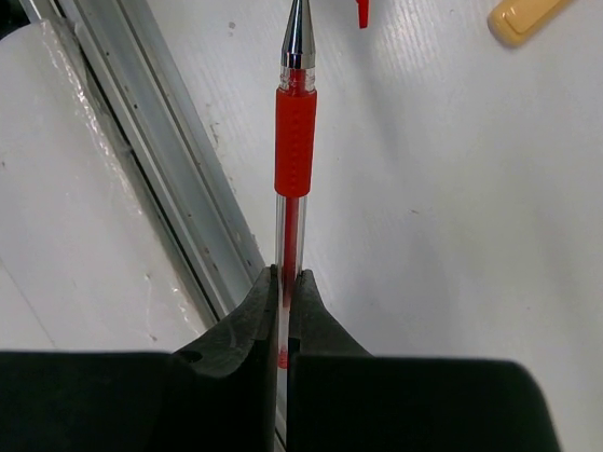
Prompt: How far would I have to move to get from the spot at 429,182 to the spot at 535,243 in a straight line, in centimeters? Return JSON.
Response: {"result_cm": 7.6}

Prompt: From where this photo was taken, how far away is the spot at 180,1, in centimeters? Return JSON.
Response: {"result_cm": 25.8}

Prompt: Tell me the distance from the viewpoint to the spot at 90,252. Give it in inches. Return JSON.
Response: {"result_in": 12.7}

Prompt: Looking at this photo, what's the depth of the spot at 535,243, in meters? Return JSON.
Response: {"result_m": 0.260}

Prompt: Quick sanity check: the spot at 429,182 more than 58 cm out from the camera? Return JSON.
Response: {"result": false}

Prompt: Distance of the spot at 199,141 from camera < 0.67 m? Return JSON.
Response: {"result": true}

